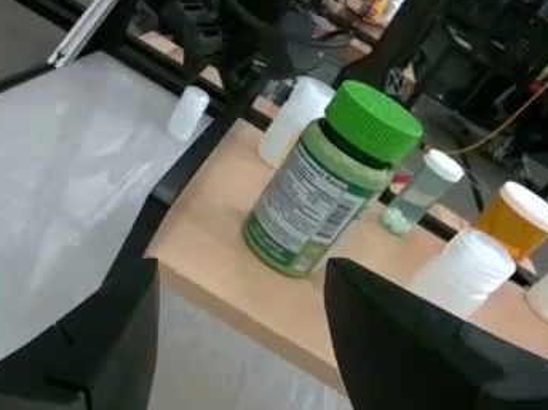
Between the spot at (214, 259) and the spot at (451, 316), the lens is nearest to the spot at (451, 316).
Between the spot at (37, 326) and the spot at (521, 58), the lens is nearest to the spot at (37, 326).
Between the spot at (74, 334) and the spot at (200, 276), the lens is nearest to the spot at (74, 334).
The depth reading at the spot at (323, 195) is 24.7 cm.
